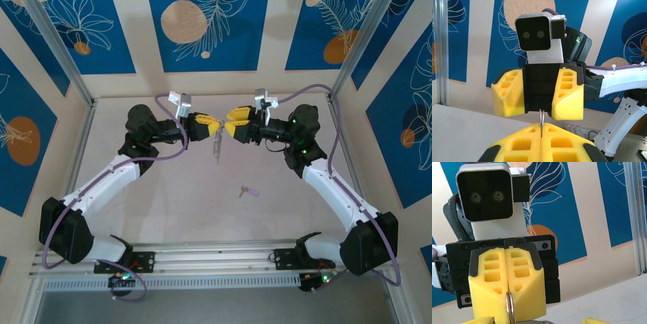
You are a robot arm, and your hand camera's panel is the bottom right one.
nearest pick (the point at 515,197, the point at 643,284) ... the point at 515,197
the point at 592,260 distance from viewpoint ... 827 mm
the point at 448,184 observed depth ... 665 mm
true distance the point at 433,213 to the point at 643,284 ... 809 mm
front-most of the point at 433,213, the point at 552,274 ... the point at 552,274
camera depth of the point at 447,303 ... 760 mm
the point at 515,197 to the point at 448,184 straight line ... 593 mm
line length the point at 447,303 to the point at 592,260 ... 614 mm
